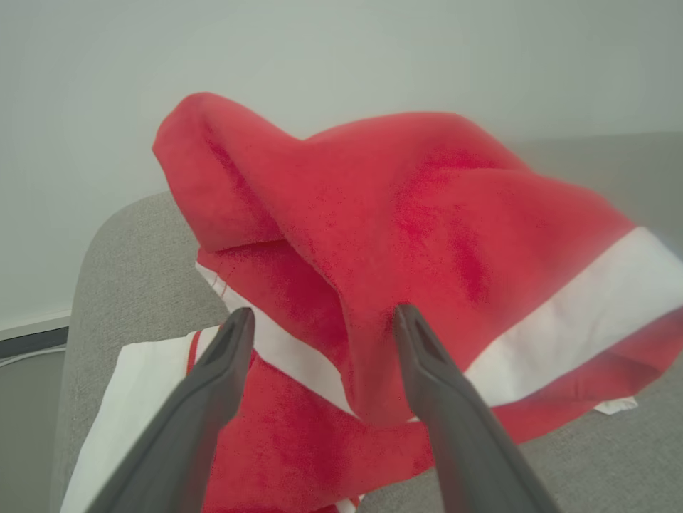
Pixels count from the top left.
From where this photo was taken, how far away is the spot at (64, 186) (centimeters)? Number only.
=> 47.3
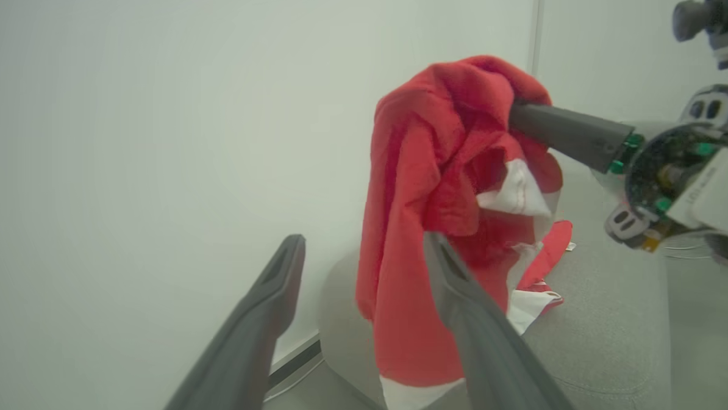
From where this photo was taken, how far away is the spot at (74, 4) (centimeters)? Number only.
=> 37.7
